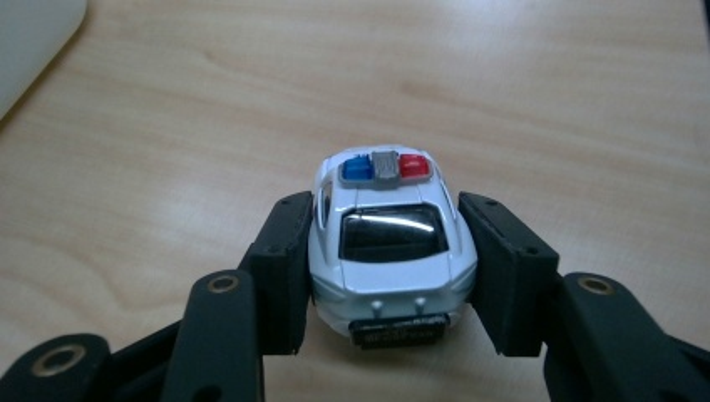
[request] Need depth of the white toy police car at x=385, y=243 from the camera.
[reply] 81 millimetres.
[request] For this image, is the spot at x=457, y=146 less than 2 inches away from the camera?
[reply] No.
